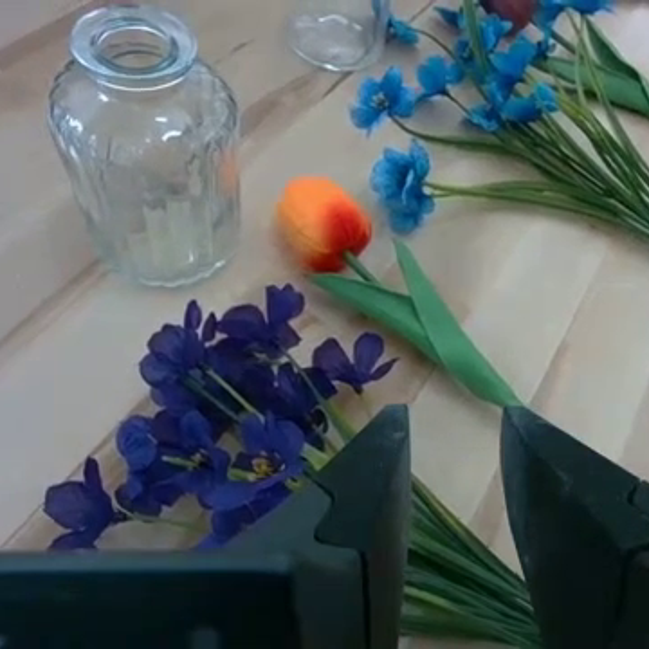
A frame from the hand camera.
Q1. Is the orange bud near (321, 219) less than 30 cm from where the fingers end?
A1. Yes.

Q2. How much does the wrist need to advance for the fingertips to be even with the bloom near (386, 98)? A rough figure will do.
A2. 20 cm.

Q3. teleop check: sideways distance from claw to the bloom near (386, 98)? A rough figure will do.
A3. 2 cm to the left.

